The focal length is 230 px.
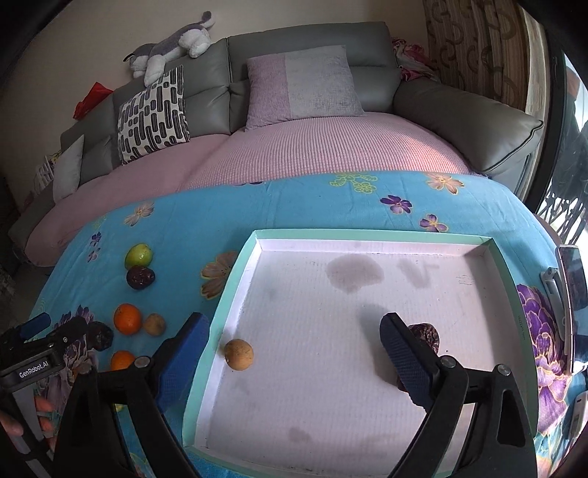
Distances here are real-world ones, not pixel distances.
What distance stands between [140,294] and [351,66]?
1055mm

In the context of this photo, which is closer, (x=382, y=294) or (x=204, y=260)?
(x=382, y=294)

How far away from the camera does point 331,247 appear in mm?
246

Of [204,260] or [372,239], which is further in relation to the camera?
[204,260]

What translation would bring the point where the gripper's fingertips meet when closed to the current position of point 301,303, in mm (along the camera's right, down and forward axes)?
(8, 12, 83)

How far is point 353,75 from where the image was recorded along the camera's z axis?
68.3 cm

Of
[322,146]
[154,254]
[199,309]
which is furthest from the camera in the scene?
[322,146]

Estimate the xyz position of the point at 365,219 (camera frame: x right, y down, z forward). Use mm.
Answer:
(96, -44, 284)

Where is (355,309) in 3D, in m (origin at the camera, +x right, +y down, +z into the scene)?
(0.059, 0.052, 0.199)

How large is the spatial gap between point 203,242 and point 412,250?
0.274 metres

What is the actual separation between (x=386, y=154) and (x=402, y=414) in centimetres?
46.3

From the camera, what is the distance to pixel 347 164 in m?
0.416

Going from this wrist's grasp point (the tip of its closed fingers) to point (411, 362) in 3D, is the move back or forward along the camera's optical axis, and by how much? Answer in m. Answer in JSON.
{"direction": "back", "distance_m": 0.056}

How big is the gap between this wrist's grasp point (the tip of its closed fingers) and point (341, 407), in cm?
9.2

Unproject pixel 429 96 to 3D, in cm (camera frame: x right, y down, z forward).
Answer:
(47.1, -53.8, 52.9)

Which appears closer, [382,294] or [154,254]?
[382,294]

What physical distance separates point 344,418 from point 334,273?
14.2cm

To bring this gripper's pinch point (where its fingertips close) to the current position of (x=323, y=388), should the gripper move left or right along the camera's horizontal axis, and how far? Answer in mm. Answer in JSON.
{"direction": "right", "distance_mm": 23}

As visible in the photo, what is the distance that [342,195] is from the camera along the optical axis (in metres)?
0.328

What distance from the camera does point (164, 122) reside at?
69.6 cm

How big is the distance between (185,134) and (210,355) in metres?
0.896

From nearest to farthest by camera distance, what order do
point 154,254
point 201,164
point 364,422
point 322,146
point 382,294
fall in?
point 364,422, point 382,294, point 154,254, point 322,146, point 201,164

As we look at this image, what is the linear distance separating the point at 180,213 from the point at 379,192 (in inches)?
13.44

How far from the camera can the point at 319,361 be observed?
17.2 cm

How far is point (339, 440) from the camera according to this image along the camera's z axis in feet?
0.405

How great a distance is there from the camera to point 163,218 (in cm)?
36.8

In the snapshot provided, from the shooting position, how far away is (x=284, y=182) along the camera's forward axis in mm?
378
